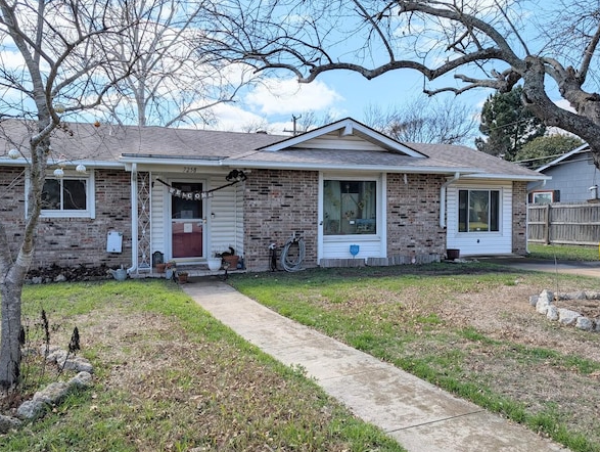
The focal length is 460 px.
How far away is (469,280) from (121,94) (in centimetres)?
777

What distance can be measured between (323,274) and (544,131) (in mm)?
33185

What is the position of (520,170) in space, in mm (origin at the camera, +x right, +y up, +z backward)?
(7069, 1784, -14766)

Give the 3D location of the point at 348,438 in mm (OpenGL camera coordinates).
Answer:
(320, -1411, -3089)

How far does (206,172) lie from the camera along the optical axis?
11.4 m

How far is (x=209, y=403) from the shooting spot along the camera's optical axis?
361 cm

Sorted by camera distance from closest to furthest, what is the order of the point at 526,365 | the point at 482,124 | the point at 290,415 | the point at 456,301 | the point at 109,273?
the point at 290,415 < the point at 526,365 < the point at 456,301 < the point at 109,273 < the point at 482,124

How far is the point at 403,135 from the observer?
110 ft

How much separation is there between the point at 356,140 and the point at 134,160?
5906mm

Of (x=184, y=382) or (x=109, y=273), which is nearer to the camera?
(x=184, y=382)

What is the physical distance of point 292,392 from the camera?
3.84 metres

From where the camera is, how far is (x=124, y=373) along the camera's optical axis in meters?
4.22

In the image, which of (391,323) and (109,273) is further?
(109,273)

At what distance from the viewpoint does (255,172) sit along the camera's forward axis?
10723 mm

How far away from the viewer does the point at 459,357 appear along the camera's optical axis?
4.72m

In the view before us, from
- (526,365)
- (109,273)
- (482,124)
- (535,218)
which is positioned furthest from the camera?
(482,124)

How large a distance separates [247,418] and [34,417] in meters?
1.53

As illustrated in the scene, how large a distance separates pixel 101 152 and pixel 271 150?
155 inches

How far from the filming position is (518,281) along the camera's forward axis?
9.42 metres

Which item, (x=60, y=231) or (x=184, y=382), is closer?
(x=184, y=382)

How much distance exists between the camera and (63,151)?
9511 millimetres

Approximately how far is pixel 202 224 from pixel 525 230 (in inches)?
403

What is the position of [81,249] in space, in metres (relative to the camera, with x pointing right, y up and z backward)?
(-4.94, -0.52, -10.41)
